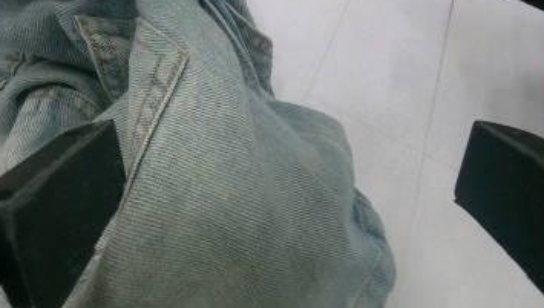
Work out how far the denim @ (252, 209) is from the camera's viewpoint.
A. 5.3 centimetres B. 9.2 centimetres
B
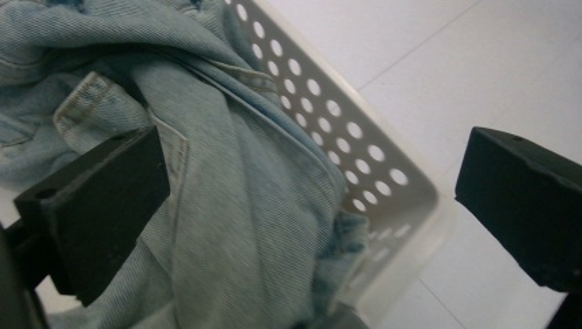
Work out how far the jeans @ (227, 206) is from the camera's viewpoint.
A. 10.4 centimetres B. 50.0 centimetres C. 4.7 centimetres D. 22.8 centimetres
A
